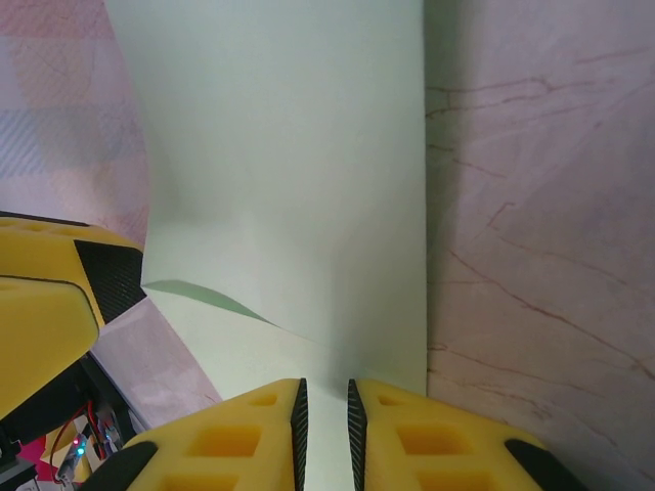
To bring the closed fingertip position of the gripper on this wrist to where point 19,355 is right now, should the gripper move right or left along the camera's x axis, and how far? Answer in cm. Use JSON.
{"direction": "left", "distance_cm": 6.3}

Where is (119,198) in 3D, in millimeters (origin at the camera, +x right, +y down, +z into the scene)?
(-87, -21, 171)

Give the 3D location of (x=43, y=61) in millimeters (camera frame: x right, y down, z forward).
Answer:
(-131, -87, 187)

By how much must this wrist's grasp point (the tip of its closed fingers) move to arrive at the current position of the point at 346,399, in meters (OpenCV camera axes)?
(0.004, 0.002, 0.004)

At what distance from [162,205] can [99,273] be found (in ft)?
0.098

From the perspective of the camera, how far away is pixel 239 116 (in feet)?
0.300

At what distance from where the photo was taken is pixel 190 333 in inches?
6.17

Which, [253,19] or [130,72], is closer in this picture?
[253,19]

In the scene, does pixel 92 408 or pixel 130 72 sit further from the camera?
pixel 92 408

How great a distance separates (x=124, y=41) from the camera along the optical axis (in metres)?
0.122

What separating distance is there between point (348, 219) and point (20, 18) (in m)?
0.214

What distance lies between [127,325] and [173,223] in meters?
0.126

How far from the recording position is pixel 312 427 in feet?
0.373

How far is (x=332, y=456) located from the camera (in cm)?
11.1

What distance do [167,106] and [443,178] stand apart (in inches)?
3.46

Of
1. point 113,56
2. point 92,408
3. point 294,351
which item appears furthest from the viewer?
point 92,408

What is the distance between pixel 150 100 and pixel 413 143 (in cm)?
9.3

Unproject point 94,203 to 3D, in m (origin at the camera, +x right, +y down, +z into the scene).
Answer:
(-0.114, -0.022, 0.199)

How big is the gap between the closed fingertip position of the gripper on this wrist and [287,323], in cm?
2.2

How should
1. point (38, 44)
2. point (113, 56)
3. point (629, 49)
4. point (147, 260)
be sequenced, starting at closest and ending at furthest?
point (629, 49)
point (113, 56)
point (147, 260)
point (38, 44)

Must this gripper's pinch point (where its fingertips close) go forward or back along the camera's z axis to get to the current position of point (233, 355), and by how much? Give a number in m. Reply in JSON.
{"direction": "forward", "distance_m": 0.043}

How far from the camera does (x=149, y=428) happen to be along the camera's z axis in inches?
11.04

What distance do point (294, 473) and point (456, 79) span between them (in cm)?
7.6

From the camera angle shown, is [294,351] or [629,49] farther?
[294,351]

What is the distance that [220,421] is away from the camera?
6.9 centimetres

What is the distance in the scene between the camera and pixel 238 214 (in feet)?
0.343

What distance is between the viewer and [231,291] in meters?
0.121
